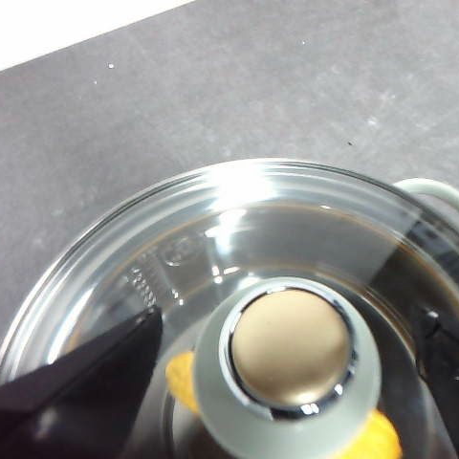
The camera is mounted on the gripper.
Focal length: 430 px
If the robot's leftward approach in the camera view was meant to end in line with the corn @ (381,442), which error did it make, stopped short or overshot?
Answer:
overshot
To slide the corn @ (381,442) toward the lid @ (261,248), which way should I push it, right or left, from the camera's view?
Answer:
left
